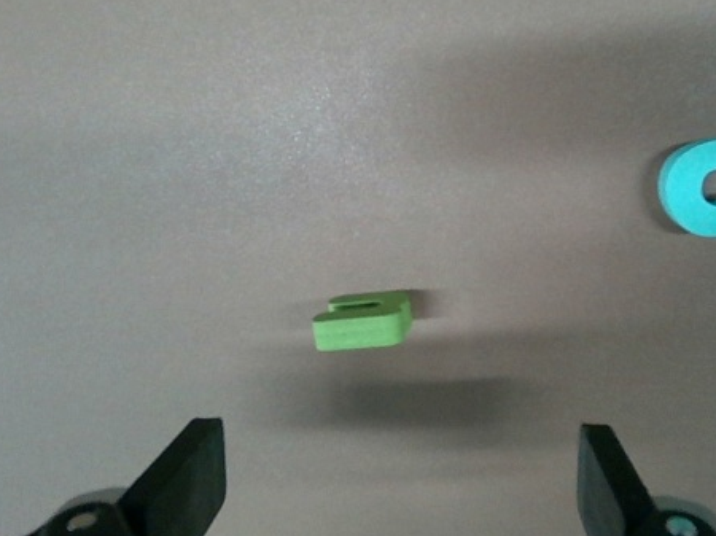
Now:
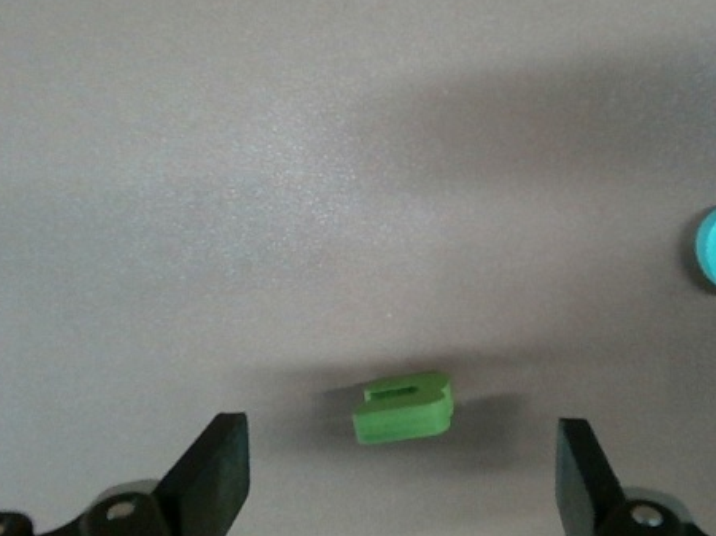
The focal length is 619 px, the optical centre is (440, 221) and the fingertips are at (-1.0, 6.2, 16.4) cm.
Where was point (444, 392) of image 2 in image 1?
[402, 307]
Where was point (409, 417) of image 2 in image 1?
[367, 327]
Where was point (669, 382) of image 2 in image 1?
[623, 315]
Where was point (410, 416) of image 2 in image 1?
[368, 326]
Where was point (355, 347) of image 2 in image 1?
[332, 285]
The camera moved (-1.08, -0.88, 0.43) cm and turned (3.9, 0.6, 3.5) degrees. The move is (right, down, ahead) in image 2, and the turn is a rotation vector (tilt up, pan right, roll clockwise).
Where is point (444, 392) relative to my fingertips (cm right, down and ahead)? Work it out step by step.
Same point in image 1: (402, 307)
Lens distortion: small
Corrected for the turn = (402, 307) rotated by (-3.9, -0.6, -3.5) degrees = (402, 353)
Disparity in x = 402 - 444 = -42 px
Pixels from centre = 402 - 440 = -38 px
Depth = (focal length * move right - pixels from centre * move ahead) / disparity = (619 * (-1.08) - (-38) * 0.43) / (-42) = (-668.52 - (-16.34)) / (-42) = -652.18 / (-42) = 15.5 cm
Right of the camera = (x - centre x) * depth / focal length = (444 - 440) * 15.5 / 619 = 0.1 cm
Down from the camera = (y - centre y) * depth / focal length = (392 - 221) * 15.5 / 619 = 4.3 cm
From the fingertips = (right, down, depth) - fingertips = (0.1, 4.3, 15.5) - (-1.0, 6.2, 16.4) = (1.1, -1.9, -0.9) cm
Between the fingers? no
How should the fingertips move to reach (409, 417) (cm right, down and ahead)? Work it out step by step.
Same point in image 1: (367, 327)
Lens distortion: small
Corrected for the turn = (367, 327) rotated by (-3.9, -0.6, -3.5) degrees = (367, 376)
Disparity in x = 367 - 409 = -42 px
Pixels from centre = 367 - 440 = -73 px
Depth = (focal length * move right - pixels from centre * move ahead) / disparity = (619 * (-1.08) - (-73) * 0.43) / (-42) = (-668.52 - (-31.39)) / (-42) = -637.13 / (-42) = 15.2 cm
Right of the camera = (x - centre x) * depth / focal length = (409 - 440) * 15.2 / 619 = -0.8 cm
Down from the camera = (y - centre y) * depth / focal length = (417 - 221) * 15.2 / 619 = 4.8 cm
From the fingertips = (right, down, depth) - fingertips = (-0.8, 4.8, 15.2) - (-1.0, 6.2, 16.4) = (0.2, -1.4, -1.2) cm
Between the fingers? maybe
